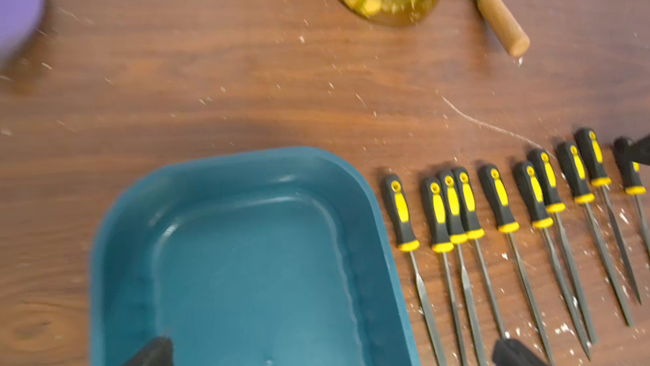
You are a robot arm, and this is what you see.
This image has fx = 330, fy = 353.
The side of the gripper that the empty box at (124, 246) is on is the left.
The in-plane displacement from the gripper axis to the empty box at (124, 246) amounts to 12.5 centimetres to the left and 4.8 centimetres down.
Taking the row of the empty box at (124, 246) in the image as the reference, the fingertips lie below it.
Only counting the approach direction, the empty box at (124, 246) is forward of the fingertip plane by 9.5 centimetres.
